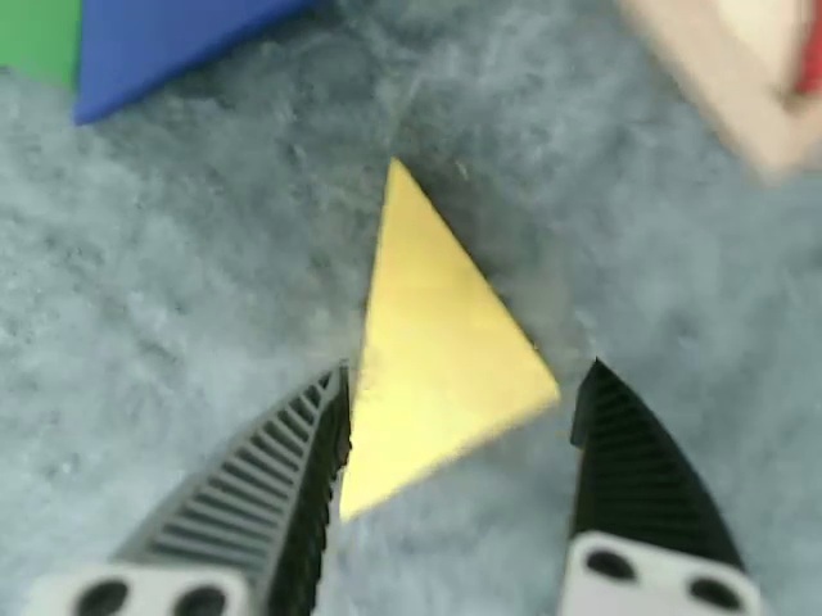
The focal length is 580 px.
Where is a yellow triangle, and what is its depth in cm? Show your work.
Pixel: (452, 375)
Edges: (364, 339), (545, 366)
Size in pixels = √((545 - 364)² + (366 - 339)²) = 183 px
Actual size ≈ 4.6 cm
Distance = focal length × actual size / size in pixels = 580 × 4.6 / 183 = 14.6 cm
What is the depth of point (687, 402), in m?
0.15
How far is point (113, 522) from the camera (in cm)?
17.1
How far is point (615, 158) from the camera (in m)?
0.13
